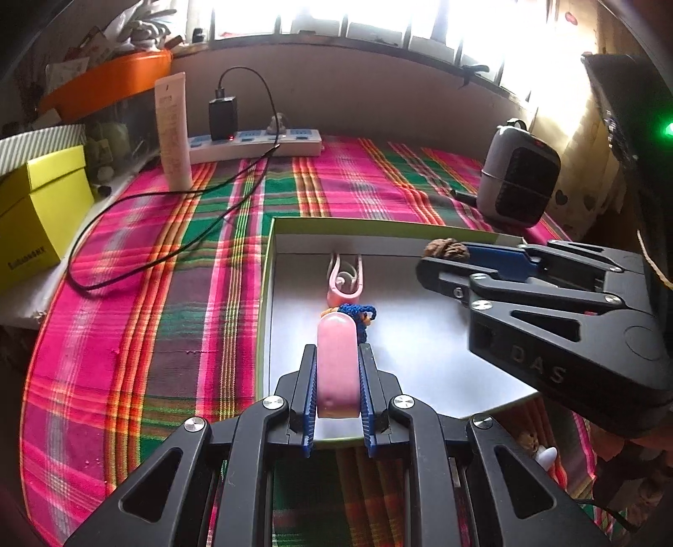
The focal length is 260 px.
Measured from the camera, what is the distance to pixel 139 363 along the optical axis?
0.126 meters

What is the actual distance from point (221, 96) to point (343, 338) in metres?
0.396

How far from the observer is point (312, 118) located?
1.520 ft

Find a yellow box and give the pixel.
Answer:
(38, 214)

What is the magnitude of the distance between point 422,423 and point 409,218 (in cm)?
22.9

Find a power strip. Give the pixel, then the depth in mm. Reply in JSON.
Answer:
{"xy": [261, 145], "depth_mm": 321}

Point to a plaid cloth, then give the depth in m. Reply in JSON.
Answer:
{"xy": [168, 294], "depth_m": 0.164}

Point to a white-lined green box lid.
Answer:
(269, 269)

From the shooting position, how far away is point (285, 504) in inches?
3.61

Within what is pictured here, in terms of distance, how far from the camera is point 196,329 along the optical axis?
0.149 m

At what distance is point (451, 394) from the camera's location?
13.9cm

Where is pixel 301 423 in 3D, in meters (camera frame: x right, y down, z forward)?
(-0.011, 0.042, 0.072)

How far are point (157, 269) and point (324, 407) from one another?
174mm

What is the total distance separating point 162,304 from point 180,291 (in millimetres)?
17

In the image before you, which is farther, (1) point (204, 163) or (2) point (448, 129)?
(2) point (448, 129)

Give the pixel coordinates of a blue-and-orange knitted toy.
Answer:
(360, 314)

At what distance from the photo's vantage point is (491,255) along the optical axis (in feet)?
0.437

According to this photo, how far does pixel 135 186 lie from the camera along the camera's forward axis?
27.2 cm

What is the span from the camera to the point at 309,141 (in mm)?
334

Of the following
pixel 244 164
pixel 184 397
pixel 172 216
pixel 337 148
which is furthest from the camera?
pixel 337 148

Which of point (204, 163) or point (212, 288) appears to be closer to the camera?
point (212, 288)

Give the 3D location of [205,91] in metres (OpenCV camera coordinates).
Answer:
(-0.266, -0.397, 0.368)

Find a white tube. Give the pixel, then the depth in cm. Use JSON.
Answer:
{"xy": [172, 130], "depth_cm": 20.2}
